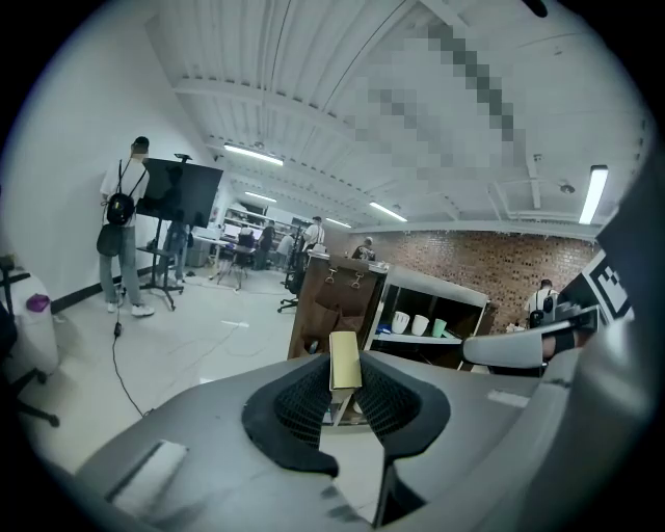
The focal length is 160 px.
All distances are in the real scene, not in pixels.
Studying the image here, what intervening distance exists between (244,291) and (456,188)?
4.23 meters

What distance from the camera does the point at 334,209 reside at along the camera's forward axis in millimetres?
4683

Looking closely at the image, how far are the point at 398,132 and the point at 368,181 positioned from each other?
1.53m

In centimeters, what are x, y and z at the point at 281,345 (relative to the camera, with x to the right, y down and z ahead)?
(-55.9, 80.8, 147.1)

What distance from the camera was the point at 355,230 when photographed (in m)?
5.17

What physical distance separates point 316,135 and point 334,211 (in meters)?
2.69

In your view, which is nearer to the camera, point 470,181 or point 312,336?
point 312,336

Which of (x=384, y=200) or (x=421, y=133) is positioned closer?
(x=421, y=133)

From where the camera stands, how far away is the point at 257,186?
164.21 inches

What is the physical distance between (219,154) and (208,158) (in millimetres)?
459

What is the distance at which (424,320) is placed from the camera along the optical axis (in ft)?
2.34

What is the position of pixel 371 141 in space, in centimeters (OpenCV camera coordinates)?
(52.0, -181.7, 188.5)

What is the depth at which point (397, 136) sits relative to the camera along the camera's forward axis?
1670 mm

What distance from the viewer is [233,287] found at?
250.8cm

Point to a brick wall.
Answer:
(487,260)

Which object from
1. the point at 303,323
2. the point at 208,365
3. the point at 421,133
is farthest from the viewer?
the point at 421,133

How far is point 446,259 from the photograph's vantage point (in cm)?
324.2

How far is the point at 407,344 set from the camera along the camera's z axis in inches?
43.16
